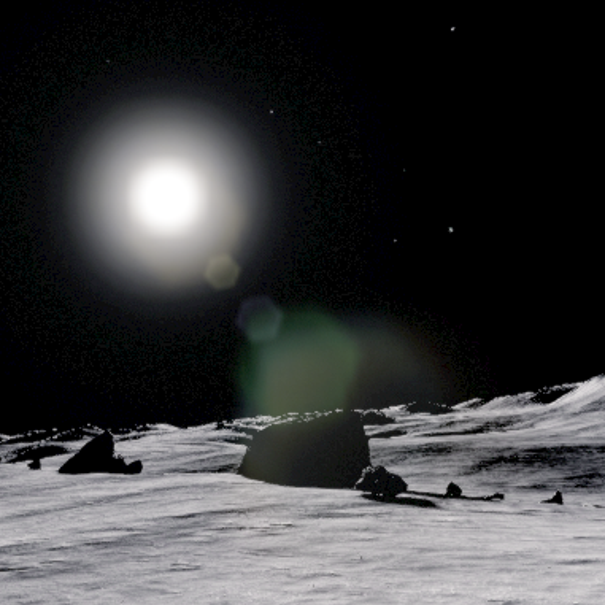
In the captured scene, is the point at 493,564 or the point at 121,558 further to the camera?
the point at 121,558

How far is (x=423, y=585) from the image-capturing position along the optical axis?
1006cm

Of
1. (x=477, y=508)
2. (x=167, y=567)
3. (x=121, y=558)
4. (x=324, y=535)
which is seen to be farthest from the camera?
(x=477, y=508)

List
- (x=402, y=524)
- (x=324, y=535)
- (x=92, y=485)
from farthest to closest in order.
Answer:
1. (x=92, y=485)
2. (x=402, y=524)
3. (x=324, y=535)

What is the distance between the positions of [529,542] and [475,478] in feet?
199

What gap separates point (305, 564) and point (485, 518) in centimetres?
933

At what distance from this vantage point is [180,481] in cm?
4010

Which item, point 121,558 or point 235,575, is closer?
point 235,575

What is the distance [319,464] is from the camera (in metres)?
44.3

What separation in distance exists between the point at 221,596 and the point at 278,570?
2.13 m

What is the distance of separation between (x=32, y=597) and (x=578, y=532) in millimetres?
14967

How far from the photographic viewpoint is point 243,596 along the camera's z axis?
987 cm

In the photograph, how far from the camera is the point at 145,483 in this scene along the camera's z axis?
132ft

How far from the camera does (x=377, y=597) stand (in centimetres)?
934

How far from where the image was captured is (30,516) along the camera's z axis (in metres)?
26.1

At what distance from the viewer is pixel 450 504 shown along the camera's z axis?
913 inches

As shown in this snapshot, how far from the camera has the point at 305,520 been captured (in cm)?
1916

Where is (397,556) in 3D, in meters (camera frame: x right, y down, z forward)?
(2.18, 6.24, 12.86)

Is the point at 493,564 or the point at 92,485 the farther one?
the point at 92,485

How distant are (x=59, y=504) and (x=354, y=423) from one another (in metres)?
26.8

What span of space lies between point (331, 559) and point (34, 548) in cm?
1099

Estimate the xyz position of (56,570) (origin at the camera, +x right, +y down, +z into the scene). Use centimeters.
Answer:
(-667, 727, 1296)

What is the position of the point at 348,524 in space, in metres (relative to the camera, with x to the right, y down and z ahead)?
(1.38, 7.62, 17.68)
